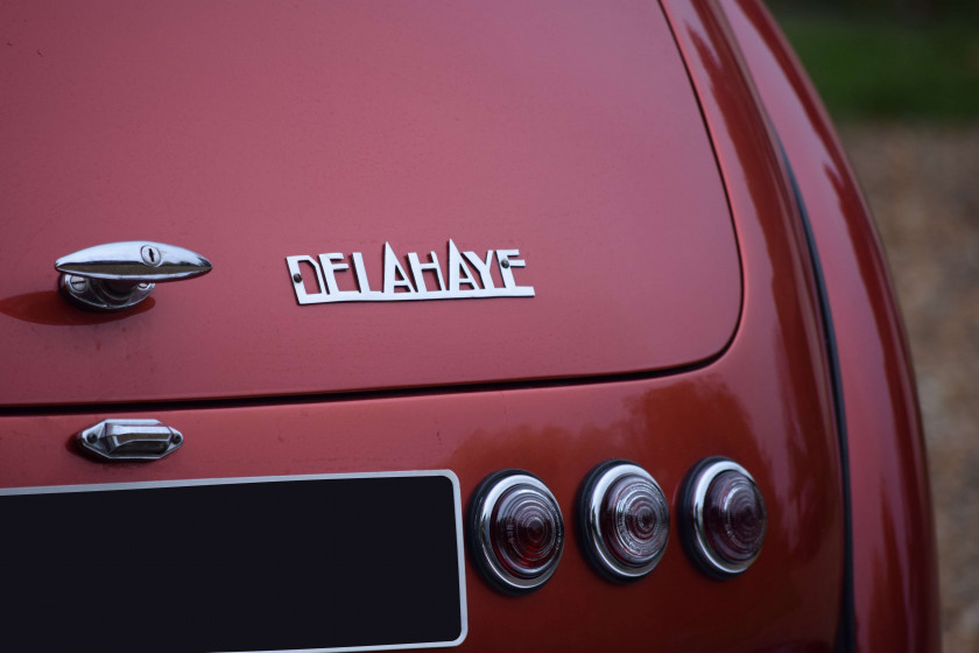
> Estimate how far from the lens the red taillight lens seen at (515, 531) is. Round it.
About 108 cm from the camera.
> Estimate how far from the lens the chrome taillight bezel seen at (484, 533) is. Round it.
About 108 cm from the camera.
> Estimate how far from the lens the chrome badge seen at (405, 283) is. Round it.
About 110 cm from the camera.
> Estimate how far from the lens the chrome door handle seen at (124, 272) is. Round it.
About 102 cm from the camera.
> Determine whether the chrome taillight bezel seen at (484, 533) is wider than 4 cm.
yes
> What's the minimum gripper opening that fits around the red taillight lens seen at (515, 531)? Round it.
Around 8 cm across.
